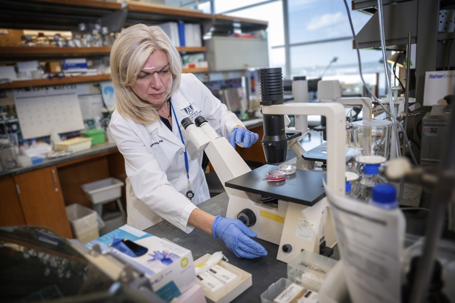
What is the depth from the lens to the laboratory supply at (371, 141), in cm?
94.4
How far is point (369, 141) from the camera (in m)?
0.881
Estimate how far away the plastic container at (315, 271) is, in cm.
75.7
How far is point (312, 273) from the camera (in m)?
0.729
